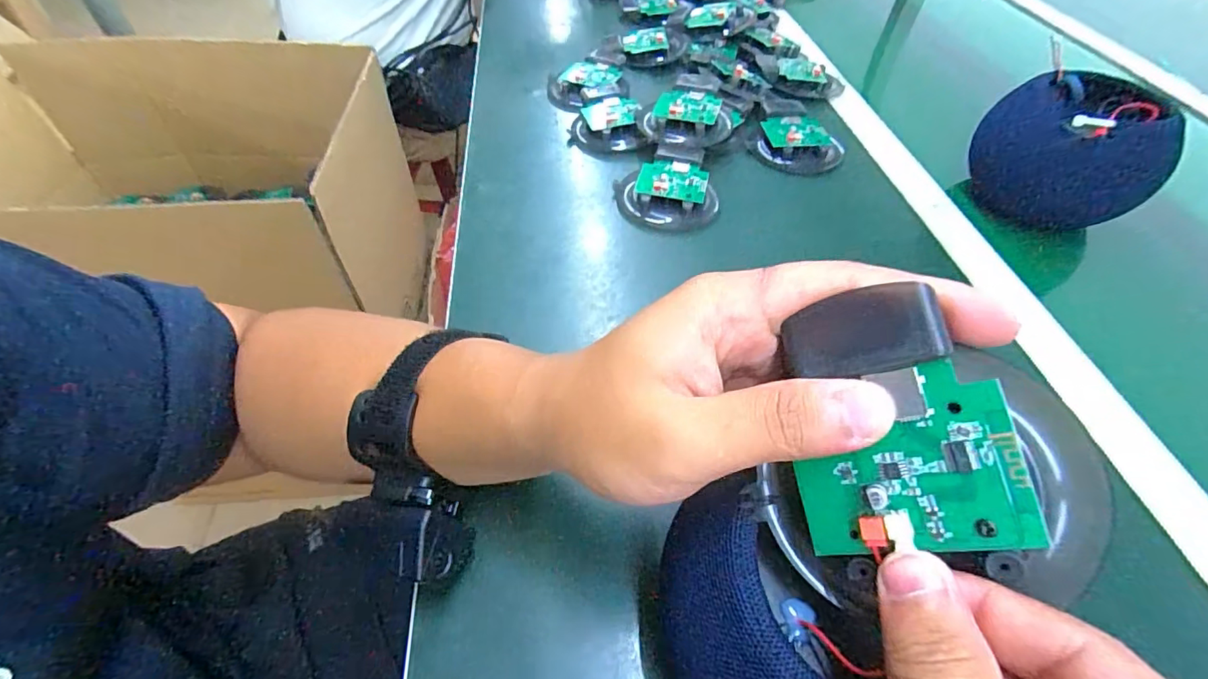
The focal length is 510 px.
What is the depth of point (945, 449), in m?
0.149
